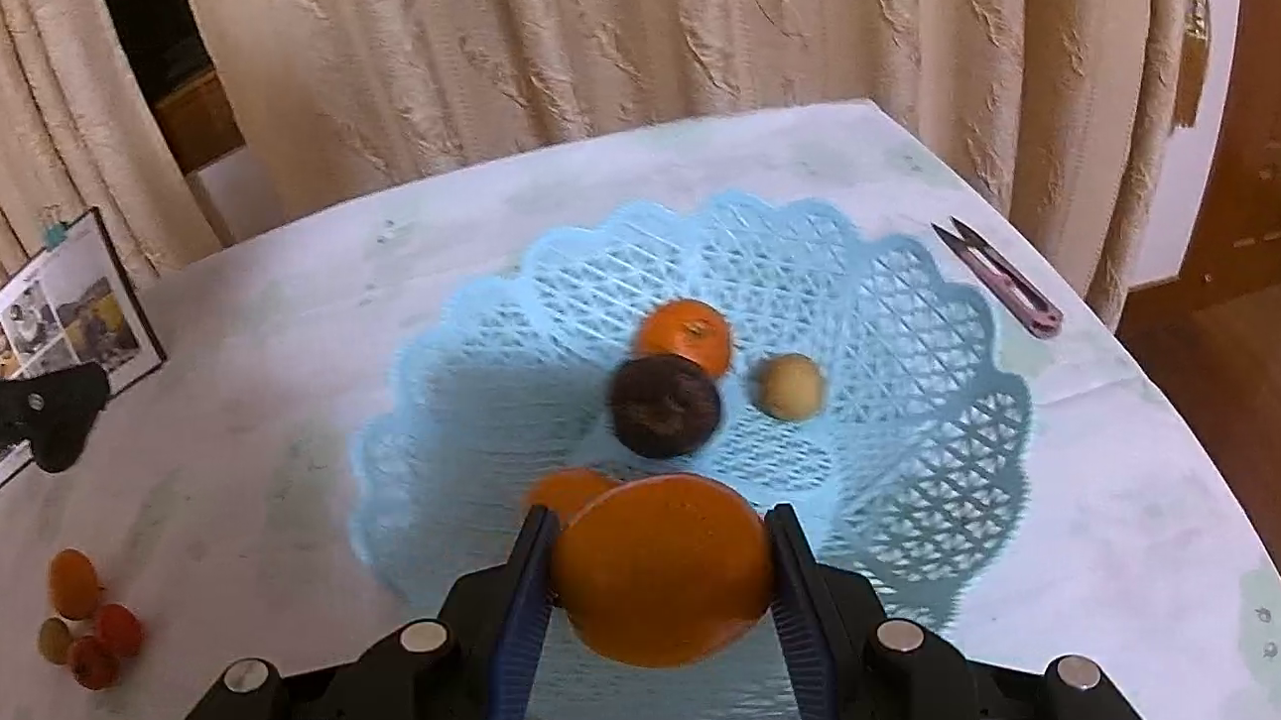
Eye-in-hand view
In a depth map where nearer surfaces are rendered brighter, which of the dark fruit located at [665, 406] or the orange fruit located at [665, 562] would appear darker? the dark fruit
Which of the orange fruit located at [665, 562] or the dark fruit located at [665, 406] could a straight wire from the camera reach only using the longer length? the dark fruit
